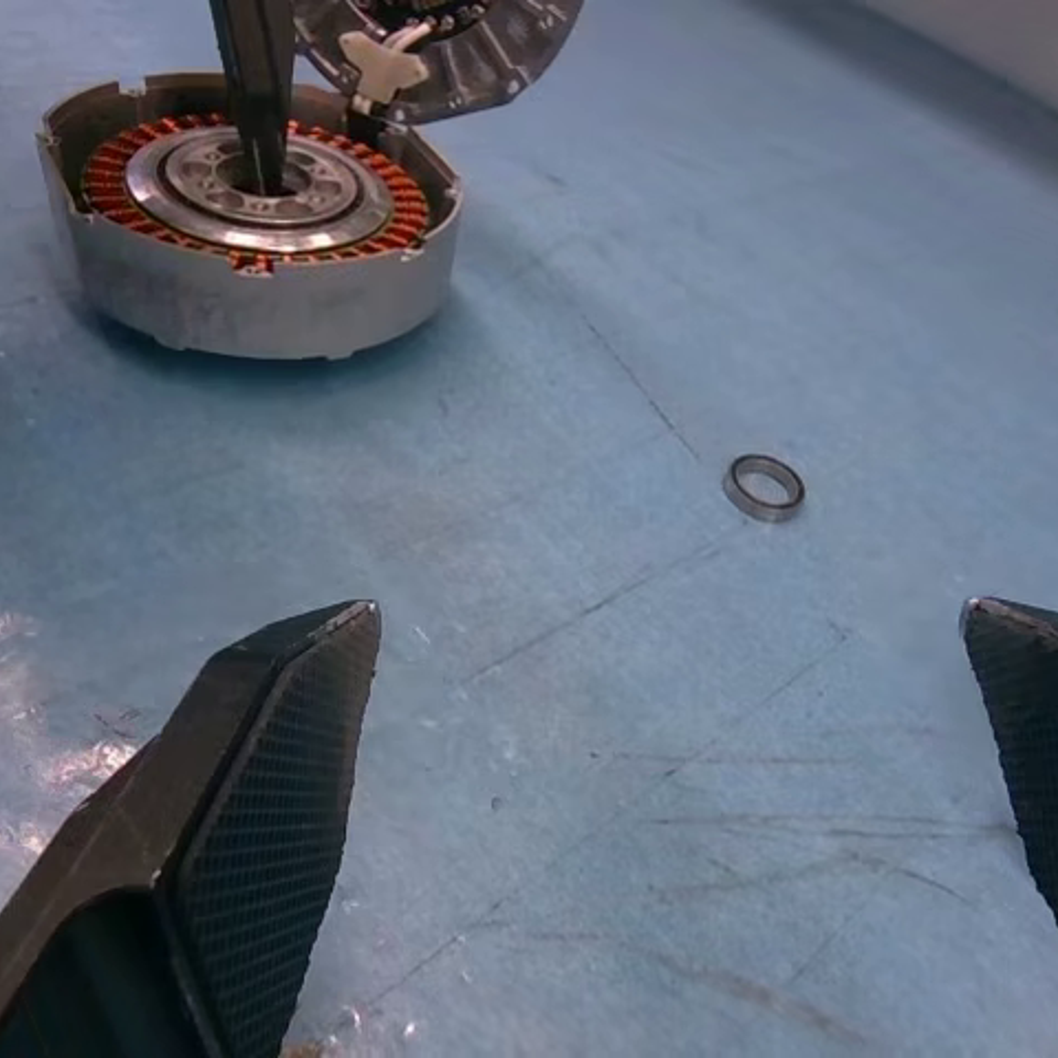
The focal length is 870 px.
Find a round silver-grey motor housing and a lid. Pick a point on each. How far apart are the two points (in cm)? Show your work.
Round silver-grey motor housing: at (307, 307), depth ≈ 19.6 cm
Lid: at (435, 60), depth ≈ 21.7 cm
Offset in the image plane ≈ 7.2 cm
Depth offset = 21.7 - 19.6 = 2.1 cm
Total distance = √(offset in the image plane² + depth offset²) = √(7.2² + 2.1²) = 7.5 cm
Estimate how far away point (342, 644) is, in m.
0.092
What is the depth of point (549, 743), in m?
0.157
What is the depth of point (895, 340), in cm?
29.4
